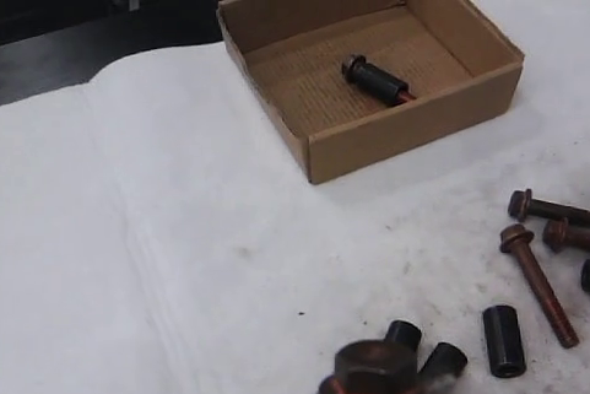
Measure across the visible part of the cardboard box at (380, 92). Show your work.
Physical size ≈ 16.9 cm
Endpoints: (255, 92), (514, 92)
Apparent size = 514 − 255 = 259 px
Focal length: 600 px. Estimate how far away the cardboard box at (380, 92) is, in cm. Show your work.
Depth = focal length × physical size ÷ apparent size = 600 × 16.9 ÷ 259 = 39.2 cm
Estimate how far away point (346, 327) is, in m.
0.325
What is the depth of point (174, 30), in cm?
47.4
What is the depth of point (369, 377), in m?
0.105
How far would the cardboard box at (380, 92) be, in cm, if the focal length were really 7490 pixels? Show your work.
Depth = focal length × physical size ÷ apparent size = 7490 × 16.9 ÷ 259 = 488.7 cm
